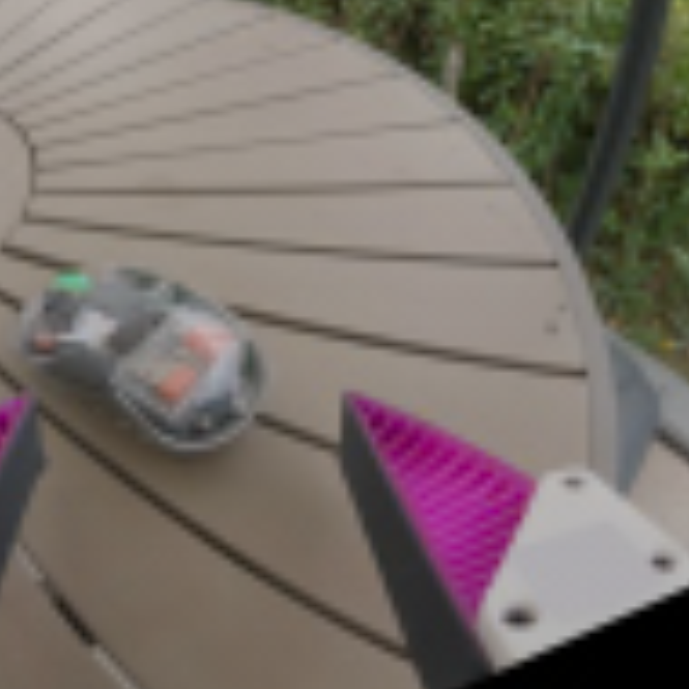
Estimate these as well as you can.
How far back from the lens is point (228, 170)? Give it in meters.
around 0.348m
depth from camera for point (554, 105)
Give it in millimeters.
around 1450mm
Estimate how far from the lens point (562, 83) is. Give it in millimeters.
around 1405mm
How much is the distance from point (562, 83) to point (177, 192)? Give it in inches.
around 53.5in
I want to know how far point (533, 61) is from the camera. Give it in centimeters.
around 146.3cm
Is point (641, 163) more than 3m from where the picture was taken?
no
